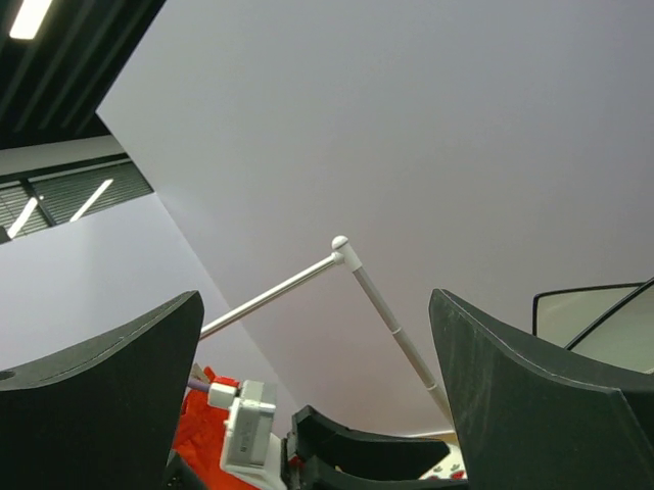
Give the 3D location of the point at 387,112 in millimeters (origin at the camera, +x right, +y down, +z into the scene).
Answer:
(113, -261, 776)

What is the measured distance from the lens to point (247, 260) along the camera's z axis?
1.103 meters

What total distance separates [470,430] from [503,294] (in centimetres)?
76.6

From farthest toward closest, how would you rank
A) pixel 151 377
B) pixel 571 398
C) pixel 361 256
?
pixel 361 256 > pixel 151 377 > pixel 571 398

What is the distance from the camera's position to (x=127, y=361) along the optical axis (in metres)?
0.095

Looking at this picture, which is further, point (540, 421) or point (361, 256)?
point (361, 256)

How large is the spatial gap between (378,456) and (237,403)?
0.437 feet

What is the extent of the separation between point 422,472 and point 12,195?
3.360 m

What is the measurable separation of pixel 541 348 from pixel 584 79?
0.695m

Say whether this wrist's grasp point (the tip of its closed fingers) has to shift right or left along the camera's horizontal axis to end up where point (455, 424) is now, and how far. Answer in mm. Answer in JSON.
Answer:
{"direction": "right", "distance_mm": 44}

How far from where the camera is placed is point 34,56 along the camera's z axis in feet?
7.852

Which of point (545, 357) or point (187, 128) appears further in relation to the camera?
point (187, 128)

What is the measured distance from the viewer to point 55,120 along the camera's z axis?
2.972 m

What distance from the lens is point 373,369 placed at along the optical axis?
1033 mm

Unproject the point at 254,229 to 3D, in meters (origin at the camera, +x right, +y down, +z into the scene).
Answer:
(-0.195, -0.047, 1.046)

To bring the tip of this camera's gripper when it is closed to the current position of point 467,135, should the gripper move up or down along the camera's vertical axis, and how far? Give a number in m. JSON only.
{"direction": "up", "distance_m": 0.223}

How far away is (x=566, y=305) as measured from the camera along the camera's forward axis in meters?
0.377

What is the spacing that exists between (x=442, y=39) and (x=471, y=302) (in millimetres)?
513

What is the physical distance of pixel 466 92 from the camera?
2.297 feet

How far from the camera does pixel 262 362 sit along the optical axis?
1.212 metres

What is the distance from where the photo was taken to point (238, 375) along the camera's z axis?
113.4cm

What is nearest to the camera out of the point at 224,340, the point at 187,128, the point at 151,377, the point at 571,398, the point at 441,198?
the point at 571,398

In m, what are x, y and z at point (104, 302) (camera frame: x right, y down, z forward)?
(-0.537, 0.133, 0.949)

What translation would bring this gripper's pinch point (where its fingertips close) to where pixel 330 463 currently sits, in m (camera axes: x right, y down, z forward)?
(0.007, 0.151, 0.164)

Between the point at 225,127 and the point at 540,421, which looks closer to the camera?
the point at 540,421

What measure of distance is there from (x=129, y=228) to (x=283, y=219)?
16.95 inches

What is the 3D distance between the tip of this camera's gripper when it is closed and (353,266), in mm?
543
